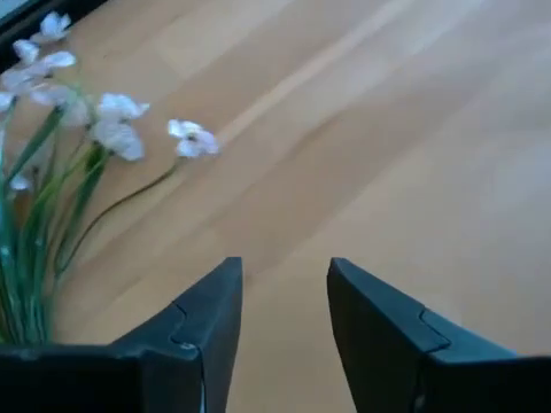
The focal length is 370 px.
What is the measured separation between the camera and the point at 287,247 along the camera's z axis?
9.17 inches

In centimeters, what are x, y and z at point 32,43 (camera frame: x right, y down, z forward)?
(-17.7, -12.0, 25.6)

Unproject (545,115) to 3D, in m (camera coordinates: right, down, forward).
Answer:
(0.180, -0.061, 0.262)

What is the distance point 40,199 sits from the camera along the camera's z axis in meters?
0.222

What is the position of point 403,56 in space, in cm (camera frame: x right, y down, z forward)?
(8.9, -10.6, 27.0)

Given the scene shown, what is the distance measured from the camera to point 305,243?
0.767 ft

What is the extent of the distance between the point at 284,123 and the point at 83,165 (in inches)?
5.33

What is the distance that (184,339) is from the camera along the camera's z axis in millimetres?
61

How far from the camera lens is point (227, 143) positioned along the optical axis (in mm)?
248

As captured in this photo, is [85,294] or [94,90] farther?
[94,90]

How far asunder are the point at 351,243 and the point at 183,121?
0.452ft

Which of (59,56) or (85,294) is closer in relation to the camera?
(85,294)

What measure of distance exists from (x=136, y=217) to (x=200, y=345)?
190mm

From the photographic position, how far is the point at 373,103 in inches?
10.22

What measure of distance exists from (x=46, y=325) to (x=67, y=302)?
0.018m

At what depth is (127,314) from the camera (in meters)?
0.218

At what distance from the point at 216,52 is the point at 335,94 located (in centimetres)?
9.1

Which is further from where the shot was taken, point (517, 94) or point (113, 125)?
point (517, 94)

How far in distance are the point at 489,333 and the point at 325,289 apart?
9.7 centimetres

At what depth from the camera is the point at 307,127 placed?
0.253 metres

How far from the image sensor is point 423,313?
0.071 meters
